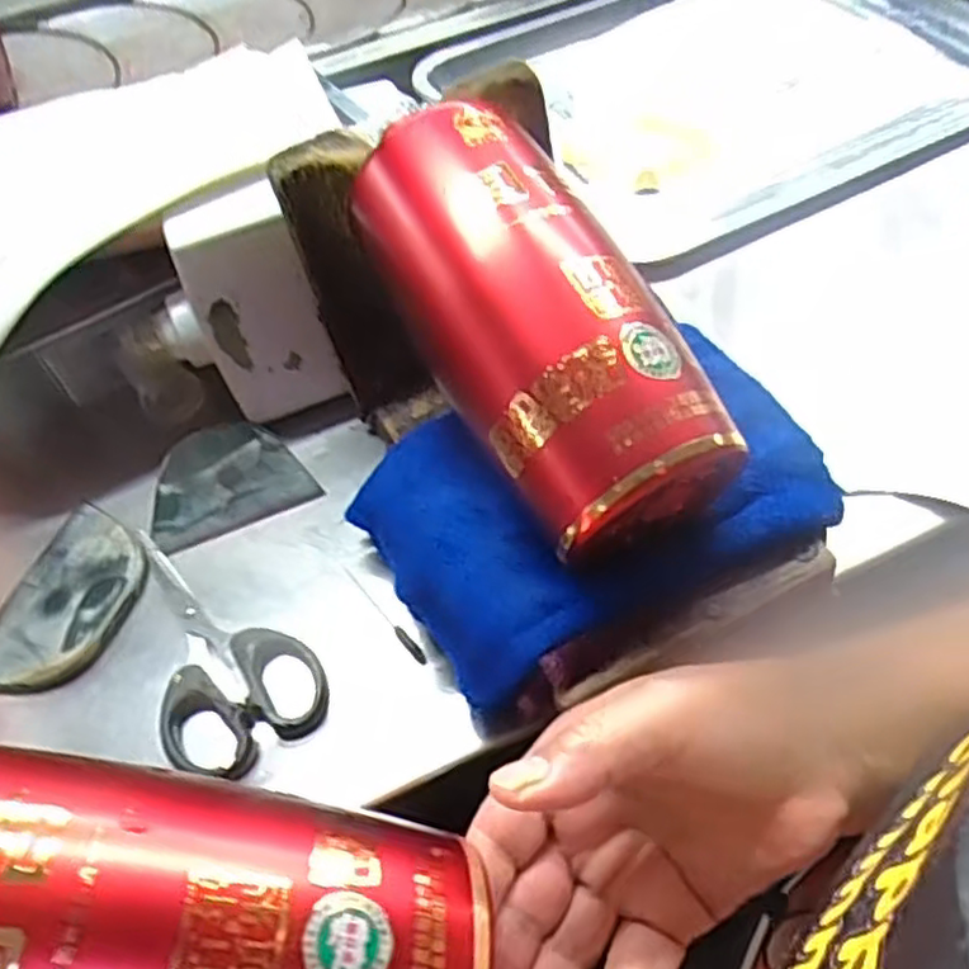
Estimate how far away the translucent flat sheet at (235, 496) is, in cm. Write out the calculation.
Edges: (150, 535), (311, 474)
True size ≈ 8.5 cm
Size in pixels = √((311 − 150)² + (535 − 474)²) = 172 px
Focal length ≈ 860 px
Distance = focal length × true size ÷ size in pixels = 860 × 8.5 ÷ 172 = 42.5 cm
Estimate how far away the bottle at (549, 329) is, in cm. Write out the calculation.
Edges: (390, 123), (675, 520)
True size ≈ 18.3 cm
Size in pixels = √((675 − 390)² + (520 − 123)²) = 489 px
Distance = focal length × true size ÷ size in pixels = 860 × 18.3 ÷ 489 = 32.2 cm
